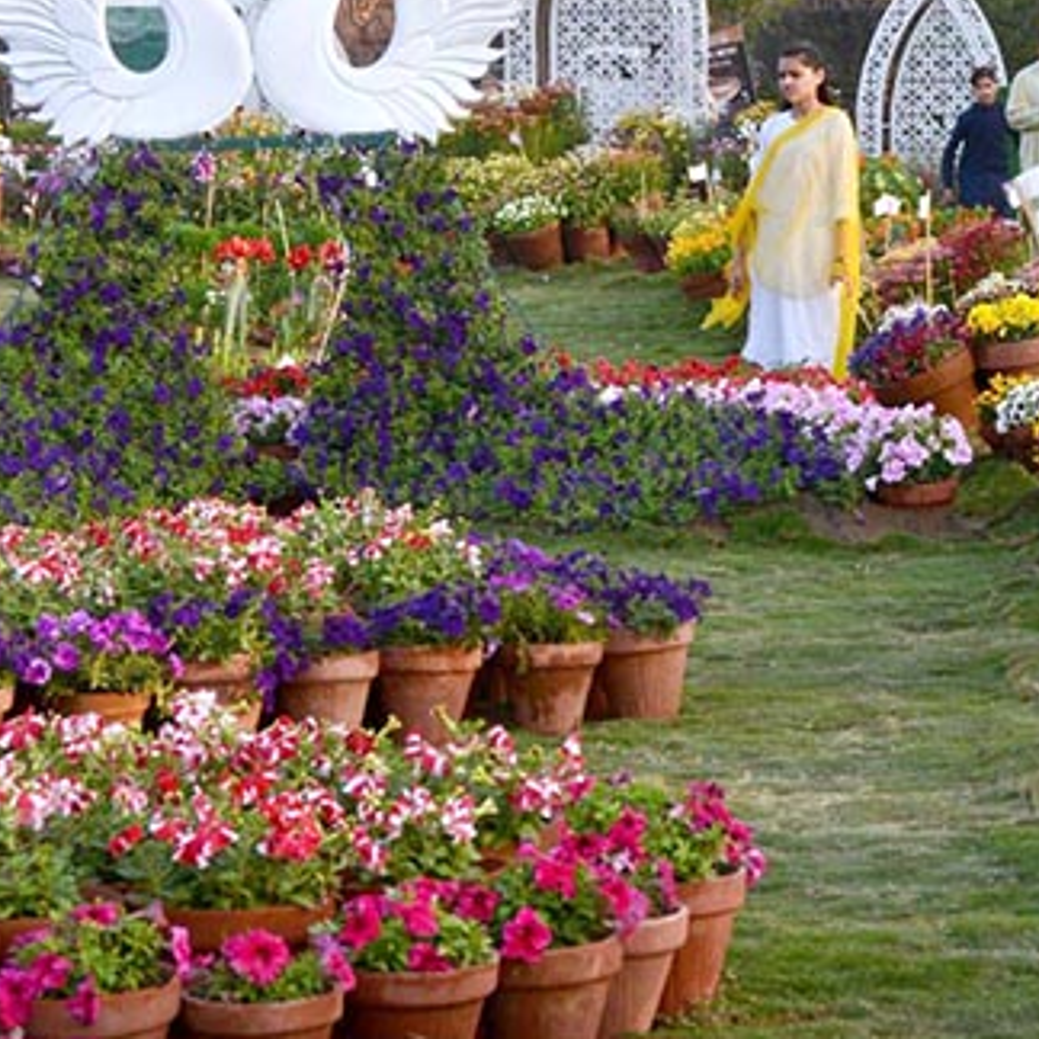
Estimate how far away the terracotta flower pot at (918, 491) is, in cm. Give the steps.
Opposite edges: (876, 500), (958, 490)
Actual size: about 30.3 cm
Apparent size = sqrt((958 - 876)^2 + (500 - 490)^2) = 83 px
Focal length: about 3510 px
Depth = focal length * actual size / apparent size = 3510 * 30.3 / 83 = 1281.4 cm
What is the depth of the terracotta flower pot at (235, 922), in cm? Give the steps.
Opposite edges: (169, 920), (333, 915)
Actual size: about 27.6 cm
Apparent size = sqrt((333 - 169)^2 + (920 - 915)^2) = 164 px
Depth = focal length * actual size / apparent size = 3510 * 27.6 / 164 = 590.7 cm
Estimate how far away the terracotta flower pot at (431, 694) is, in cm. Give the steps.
Opposite edges: (379, 664), (484, 664)
Actual size: about 26.3 cm
Apparent size = 484 - 379 = 105 px
Depth = focal length * actual size / apparent size = 3510 * 26.3 / 105 = 879.2 cm
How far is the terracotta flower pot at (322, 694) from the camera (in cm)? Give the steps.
Opposite edges: (278, 689), (372, 688)
Actual size: about 22.6 cm
Apparent size = sqrt((372 - 278)^2 + (689 - 688)^2) = 94 px
Depth = focal length * actual size / apparent size = 3510 * 22.6 / 94 = 843.9 cm
